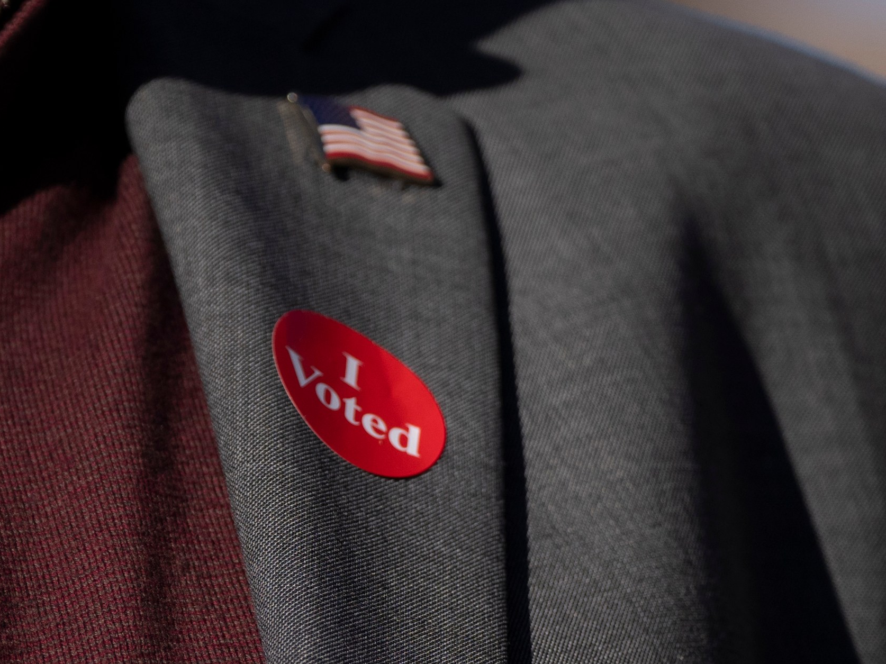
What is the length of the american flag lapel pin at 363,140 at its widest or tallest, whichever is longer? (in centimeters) 2.6 centimeters
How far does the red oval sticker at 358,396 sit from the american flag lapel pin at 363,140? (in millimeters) 46 millimeters
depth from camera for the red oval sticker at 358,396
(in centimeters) 21.9 centimeters
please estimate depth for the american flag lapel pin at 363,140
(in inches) 9.5 inches
